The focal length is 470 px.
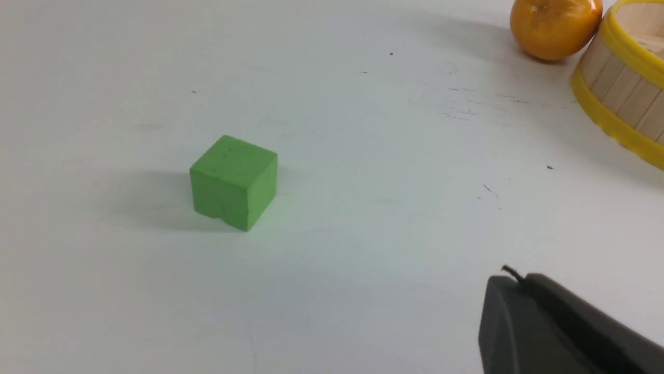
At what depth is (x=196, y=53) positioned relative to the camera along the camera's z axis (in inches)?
15.08

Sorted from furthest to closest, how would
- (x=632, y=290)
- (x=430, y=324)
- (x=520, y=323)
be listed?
(x=632, y=290), (x=430, y=324), (x=520, y=323)

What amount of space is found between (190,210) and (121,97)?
11.9 centimetres

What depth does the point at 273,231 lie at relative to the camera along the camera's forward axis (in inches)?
10.26

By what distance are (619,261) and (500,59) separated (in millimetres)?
251

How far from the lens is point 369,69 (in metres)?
0.41

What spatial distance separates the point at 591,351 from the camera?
0.09m

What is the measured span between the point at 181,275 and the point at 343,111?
181mm

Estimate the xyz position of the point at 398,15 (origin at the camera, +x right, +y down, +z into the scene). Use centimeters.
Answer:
(6.8, -19.1, 50.8)

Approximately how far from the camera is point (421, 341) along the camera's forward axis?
0.742 ft

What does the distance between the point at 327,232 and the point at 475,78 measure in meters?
0.25

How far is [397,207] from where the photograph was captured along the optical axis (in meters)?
0.29

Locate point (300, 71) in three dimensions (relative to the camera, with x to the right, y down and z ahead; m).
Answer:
(-0.029, -0.100, 0.389)

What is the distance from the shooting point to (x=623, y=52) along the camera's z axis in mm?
369

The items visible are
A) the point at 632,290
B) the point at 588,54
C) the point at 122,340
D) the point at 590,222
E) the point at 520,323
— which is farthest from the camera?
the point at 588,54

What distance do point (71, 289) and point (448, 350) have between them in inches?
7.03

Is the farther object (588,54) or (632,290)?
(588,54)

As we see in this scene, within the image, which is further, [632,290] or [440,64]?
[440,64]

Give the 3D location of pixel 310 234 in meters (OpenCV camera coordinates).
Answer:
(-0.014, 0.023, 0.264)

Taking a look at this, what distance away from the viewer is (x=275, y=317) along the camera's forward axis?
0.731 feet

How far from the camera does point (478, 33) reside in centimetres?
50.7

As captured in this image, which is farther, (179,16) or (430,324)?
(179,16)
